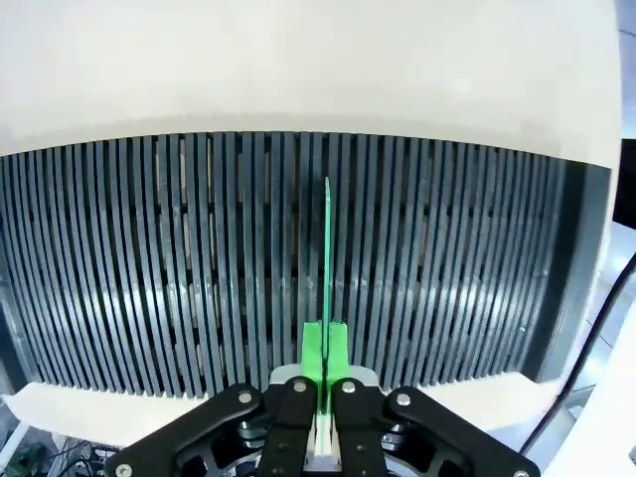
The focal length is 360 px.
(1) How far does the spot at (212, 313) sit from the ribbed black rack at (149, 258) (metres)? A rough figure will do. Number only.
Solution: 0.05
(2) What distance is there between the spot at (12, 279) and the spot at (137, 99) (metres)? A rough figure will do. Number only.
Solution: 0.16
(3) What's the camera's distance to the spot at (212, 313) (metres)? A rough figure will do. Number only.
Solution: 0.21
